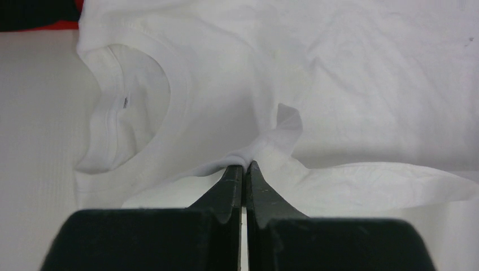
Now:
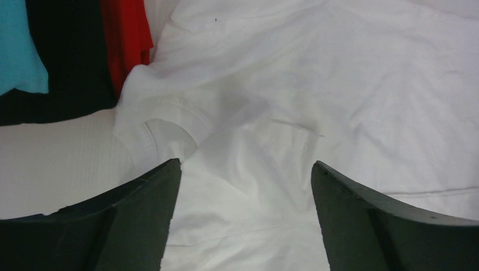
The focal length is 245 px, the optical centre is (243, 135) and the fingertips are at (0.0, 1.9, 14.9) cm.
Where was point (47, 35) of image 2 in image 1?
out of view
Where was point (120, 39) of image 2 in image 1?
out of view
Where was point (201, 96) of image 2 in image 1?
[164, 25]
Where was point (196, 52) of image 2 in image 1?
out of view
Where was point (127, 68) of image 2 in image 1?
out of view
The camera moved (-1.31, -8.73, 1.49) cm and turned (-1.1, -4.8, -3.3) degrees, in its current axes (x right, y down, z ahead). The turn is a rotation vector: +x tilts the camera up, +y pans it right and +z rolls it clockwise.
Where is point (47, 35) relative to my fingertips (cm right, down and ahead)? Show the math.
In image 1: out of view, so can't triangulate
Estimated depth ≈ 15.7 cm
Right of the camera ≈ -12.8 cm
Down from the camera ≈ -6.5 cm
Offset = (right, down, depth) − fingertips = (-12.8, -6.5, 15.7) − (0.0, 1.9, 14.9) = (-12.8, -8.4, 0.8) cm
If I closed now, would that point be between the fingertips? no
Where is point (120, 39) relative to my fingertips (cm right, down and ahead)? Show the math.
In image 1: out of view, so can't triangulate
Estimated depth ≈ 19.8 cm
Right of the camera ≈ -10.1 cm
Down from the camera ≈ -7.8 cm
Offset = (right, down, depth) − fingertips = (-10.1, -7.8, 19.8) − (0.0, 1.9, 14.9) = (-10.1, -9.7, 4.9) cm
If I closed now, would that point be between the fingertips? no
